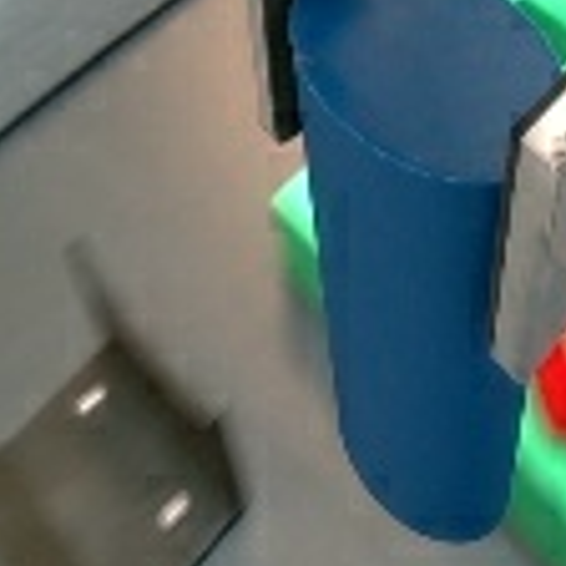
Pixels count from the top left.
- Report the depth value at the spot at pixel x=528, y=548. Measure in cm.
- 39.5 centimetres
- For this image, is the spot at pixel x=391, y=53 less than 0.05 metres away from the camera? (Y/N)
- N
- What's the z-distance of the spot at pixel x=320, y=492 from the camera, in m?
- 0.427 metres
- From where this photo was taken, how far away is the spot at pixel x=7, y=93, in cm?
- 58.2 centimetres
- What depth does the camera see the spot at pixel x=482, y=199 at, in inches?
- 4.7 inches
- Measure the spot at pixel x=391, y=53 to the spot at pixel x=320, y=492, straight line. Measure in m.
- 0.315 metres
